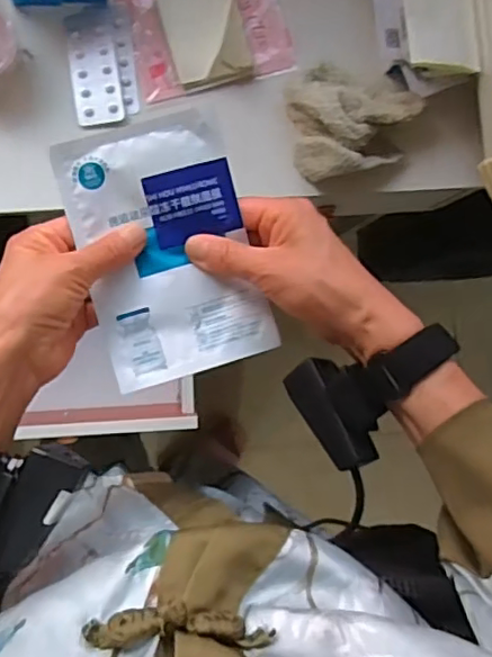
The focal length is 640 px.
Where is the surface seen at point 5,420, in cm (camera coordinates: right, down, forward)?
(-13.4, 5.1, 35.0)

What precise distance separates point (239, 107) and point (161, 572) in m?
0.47

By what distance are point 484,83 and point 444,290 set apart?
3.202ft

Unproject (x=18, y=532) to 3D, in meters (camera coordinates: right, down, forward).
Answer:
(-0.122, 0.110, 0.339)

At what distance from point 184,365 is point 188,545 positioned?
0.12 meters

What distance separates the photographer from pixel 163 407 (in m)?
0.68

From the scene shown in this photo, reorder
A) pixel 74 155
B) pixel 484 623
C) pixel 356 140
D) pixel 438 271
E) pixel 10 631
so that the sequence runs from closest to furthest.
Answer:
pixel 10 631 → pixel 484 623 → pixel 74 155 → pixel 356 140 → pixel 438 271

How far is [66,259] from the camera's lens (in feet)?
1.21

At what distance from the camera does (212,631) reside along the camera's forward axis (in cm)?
28.7

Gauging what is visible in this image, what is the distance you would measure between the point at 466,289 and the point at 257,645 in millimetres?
1358

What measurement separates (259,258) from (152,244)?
72mm

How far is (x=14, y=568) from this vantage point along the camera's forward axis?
33.8cm

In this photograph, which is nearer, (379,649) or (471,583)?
(379,649)

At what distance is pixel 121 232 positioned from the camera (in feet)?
1.31

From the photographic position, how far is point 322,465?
4.221 feet

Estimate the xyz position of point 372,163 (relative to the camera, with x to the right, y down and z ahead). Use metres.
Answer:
(0.119, -0.156, 0.619)

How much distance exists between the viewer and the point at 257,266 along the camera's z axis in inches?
15.43

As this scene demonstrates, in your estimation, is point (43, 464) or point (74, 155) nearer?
point (43, 464)

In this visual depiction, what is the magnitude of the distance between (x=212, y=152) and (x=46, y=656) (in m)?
0.29

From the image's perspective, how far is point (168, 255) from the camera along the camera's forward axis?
0.41 metres

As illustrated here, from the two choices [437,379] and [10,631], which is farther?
[437,379]

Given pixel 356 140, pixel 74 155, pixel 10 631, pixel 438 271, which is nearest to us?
pixel 10 631

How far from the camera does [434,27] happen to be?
596 millimetres
